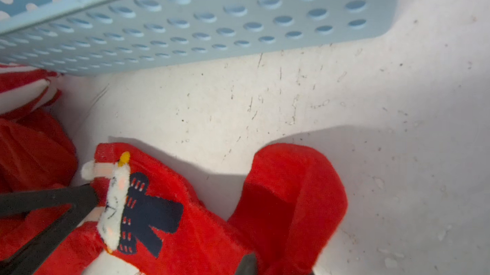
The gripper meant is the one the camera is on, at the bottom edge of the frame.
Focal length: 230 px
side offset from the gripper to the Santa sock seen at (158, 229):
left 7.9 cm
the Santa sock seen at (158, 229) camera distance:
15.8 cm
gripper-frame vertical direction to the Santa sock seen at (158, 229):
down
